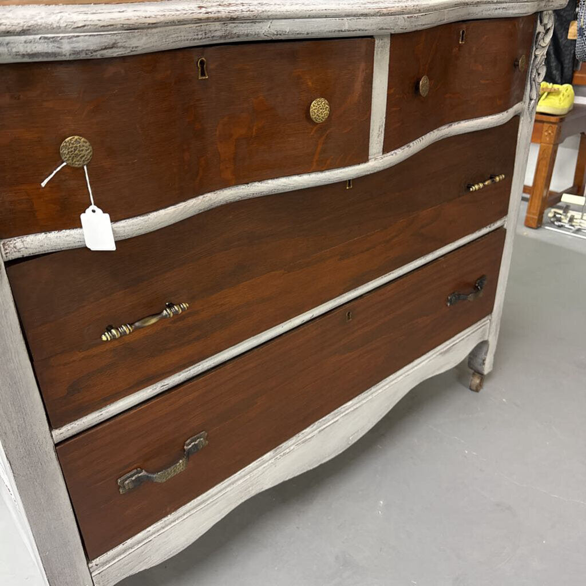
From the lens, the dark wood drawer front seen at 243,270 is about 1.3 m away.
